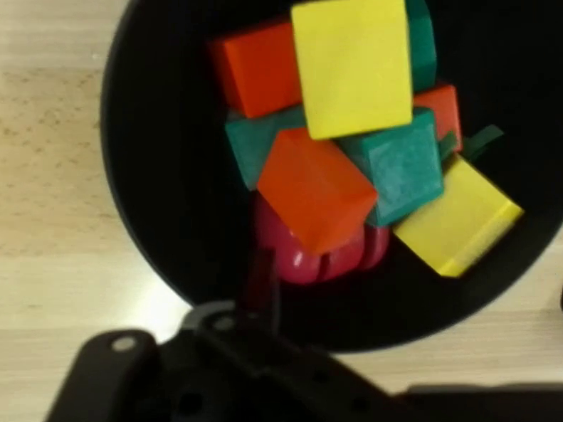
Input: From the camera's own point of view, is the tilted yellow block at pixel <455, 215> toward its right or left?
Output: right
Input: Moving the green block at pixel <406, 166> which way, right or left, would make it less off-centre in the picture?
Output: left
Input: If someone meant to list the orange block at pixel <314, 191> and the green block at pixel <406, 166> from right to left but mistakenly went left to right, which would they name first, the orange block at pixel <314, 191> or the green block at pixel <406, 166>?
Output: the orange block
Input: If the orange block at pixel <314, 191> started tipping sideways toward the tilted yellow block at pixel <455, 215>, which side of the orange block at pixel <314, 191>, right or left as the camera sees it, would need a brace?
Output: right
